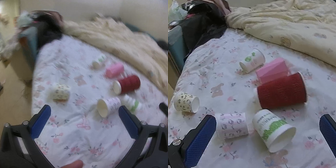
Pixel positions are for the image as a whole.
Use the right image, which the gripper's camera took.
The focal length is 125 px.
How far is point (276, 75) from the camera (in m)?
0.398
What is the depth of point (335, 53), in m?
0.369
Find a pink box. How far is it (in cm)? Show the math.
Pixel: (273, 70)
Endpoints: (256, 75), (286, 65)
Apparent span = sqrt((286 - 256)**2 + (75 - 65)**2) = 32 px
Physical span ~ 10.1 cm
Distance from the camera = focal length * physical span / apparent span = 125 * 10.1 / 32 = 39.5 cm
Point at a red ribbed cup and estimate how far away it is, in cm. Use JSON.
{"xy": [282, 91], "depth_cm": 29.9}
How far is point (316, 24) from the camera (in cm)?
55.4
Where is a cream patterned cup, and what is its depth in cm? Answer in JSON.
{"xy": [186, 102], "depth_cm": 31.6}
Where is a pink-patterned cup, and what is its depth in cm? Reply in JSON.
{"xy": [231, 126], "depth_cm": 25.3}
